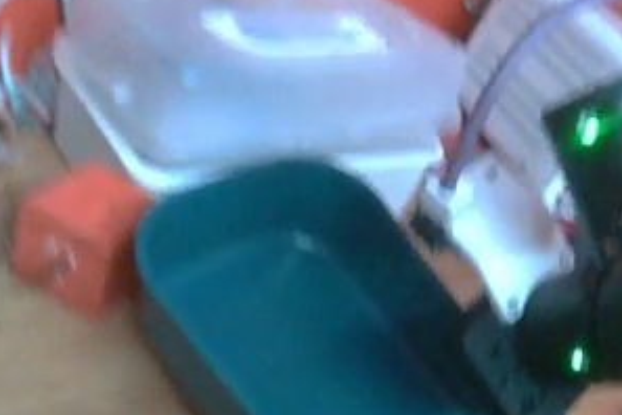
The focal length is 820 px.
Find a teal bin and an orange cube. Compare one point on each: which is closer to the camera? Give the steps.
Teal bin: pixel (302, 328), depth ≈ 50.3 cm
Orange cube: pixel (78, 223), depth ≈ 44.5 cm
Comparison: 44.5 < 50.3
Closer: orange cube
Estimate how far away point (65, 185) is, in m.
0.465
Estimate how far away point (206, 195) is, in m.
0.472
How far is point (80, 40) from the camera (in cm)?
51.6
